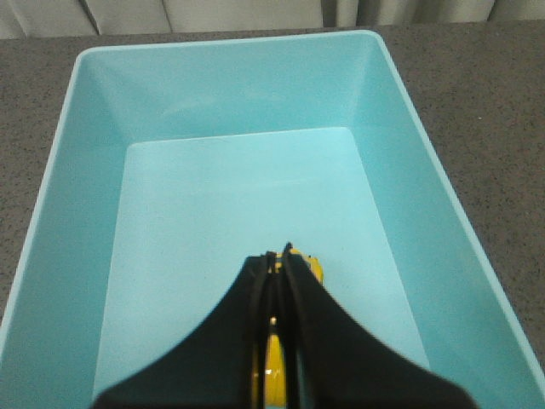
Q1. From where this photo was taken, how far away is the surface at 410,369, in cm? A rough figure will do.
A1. approximately 6 cm

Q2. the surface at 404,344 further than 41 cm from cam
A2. no

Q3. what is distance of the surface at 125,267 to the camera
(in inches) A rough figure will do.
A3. approximately 13 in

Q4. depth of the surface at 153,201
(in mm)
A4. approximately 359 mm

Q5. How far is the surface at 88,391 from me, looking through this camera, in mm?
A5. approximately 259 mm

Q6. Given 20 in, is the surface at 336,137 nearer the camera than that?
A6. yes

